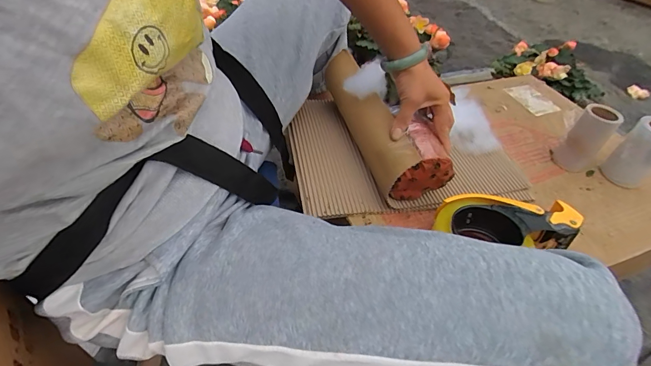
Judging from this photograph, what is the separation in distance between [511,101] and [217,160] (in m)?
0.63

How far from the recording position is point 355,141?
54.7 cm

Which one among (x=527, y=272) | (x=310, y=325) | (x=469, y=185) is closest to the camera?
(x=527, y=272)

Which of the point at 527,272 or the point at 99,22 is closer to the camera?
the point at 99,22

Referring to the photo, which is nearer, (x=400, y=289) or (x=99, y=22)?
(x=99, y=22)

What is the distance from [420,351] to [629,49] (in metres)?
1.88

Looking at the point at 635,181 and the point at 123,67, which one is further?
the point at 635,181

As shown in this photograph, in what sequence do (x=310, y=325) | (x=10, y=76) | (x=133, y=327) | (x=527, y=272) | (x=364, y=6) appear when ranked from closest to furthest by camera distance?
(x=10, y=76) → (x=527, y=272) → (x=310, y=325) → (x=133, y=327) → (x=364, y=6)

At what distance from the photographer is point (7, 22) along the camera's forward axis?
5.60 inches

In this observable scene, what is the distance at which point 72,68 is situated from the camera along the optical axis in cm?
16.4

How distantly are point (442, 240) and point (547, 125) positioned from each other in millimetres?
516

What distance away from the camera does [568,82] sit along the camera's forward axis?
1.02 meters

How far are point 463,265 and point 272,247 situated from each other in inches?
5.74

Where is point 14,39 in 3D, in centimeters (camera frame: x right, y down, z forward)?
(-12.5, -5.8, 14.4)

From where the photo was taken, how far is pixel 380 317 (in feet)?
0.80

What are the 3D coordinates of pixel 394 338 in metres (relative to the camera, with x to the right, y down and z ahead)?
(0.046, 0.104, 0.241)

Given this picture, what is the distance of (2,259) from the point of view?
0.26 metres

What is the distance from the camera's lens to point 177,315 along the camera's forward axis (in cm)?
29.2

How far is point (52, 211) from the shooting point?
0.813 ft

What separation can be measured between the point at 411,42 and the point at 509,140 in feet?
1.14

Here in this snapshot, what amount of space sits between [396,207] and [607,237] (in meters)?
0.31

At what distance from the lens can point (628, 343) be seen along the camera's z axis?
20.9 centimetres

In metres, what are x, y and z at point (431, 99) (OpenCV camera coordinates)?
(0.128, -0.101, 0.440)
